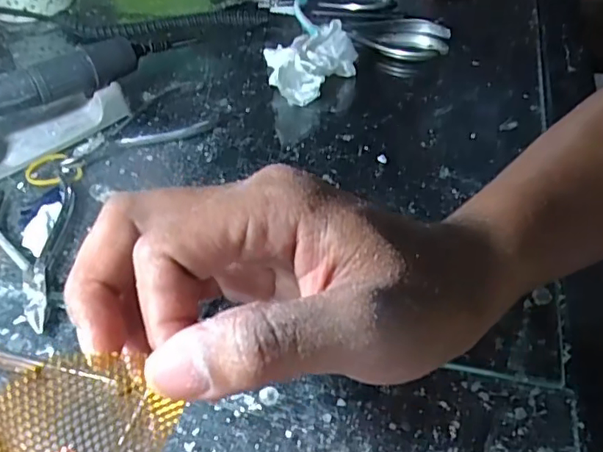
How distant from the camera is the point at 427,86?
413 mm

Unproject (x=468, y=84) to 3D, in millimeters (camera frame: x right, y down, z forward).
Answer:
(122, -103, 410)

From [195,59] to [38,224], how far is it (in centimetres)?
20.1

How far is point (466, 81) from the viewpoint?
16.26 inches

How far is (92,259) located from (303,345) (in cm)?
7.3

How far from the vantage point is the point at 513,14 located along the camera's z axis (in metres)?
0.477

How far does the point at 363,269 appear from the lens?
0.158 metres

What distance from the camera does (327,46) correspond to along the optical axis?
42.3cm

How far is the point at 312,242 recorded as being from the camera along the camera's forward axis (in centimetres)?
16.0

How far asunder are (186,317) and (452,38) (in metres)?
0.376

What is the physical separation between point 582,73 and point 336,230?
33.8 cm

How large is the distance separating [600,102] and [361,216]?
18.0 cm

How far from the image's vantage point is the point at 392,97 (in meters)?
0.411

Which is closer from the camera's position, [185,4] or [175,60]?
[175,60]

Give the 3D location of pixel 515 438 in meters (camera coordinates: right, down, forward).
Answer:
(0.090, 0.089, 0.238)

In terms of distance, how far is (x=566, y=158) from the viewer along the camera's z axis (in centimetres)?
24.1

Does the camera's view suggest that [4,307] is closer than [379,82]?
Yes

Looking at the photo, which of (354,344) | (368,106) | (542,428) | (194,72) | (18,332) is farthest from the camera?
(194,72)

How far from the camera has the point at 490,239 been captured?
0.197 meters

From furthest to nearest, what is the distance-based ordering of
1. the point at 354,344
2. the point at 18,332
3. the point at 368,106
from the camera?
the point at 368,106 → the point at 18,332 → the point at 354,344

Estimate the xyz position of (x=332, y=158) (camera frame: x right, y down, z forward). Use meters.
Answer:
(0.020, -0.045, 0.371)

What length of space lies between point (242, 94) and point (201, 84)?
3.4cm
